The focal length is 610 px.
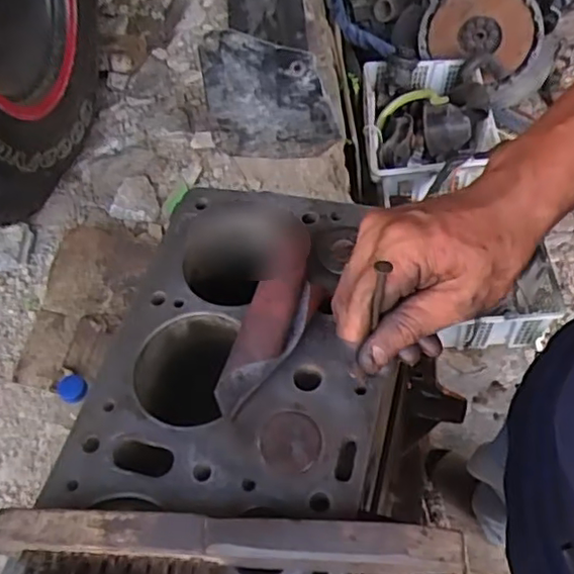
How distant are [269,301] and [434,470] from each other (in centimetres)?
97.3

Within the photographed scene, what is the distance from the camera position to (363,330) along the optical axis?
0.319 meters

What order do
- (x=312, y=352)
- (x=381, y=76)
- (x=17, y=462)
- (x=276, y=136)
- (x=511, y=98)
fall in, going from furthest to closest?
(x=511, y=98)
(x=381, y=76)
(x=276, y=136)
(x=17, y=462)
(x=312, y=352)

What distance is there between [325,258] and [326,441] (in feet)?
0.423

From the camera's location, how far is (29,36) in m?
1.049

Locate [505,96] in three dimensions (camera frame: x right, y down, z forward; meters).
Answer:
(0.727, -0.633, 2.038)

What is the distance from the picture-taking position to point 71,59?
3.593 ft

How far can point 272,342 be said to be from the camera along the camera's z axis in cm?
36.2

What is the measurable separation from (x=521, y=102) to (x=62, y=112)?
1639 mm

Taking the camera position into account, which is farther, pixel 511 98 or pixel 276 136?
pixel 511 98

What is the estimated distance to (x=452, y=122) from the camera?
175.1 centimetres

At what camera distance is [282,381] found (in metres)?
0.373

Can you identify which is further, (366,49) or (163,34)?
(366,49)

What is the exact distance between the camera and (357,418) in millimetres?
358

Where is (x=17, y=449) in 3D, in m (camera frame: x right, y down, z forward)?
(-0.396, 0.239, 0.902)

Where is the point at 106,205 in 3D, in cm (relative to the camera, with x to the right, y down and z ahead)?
(-32.4, -14.6, 110.1)

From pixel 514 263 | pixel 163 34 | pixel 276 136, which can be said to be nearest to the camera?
pixel 514 263

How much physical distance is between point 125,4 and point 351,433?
1.398 metres

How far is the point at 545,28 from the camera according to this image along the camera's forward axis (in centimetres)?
192.2

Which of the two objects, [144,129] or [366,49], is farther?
[366,49]

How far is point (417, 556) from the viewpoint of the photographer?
11.24 inches

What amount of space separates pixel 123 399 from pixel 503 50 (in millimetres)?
1877

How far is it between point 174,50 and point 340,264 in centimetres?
112.0
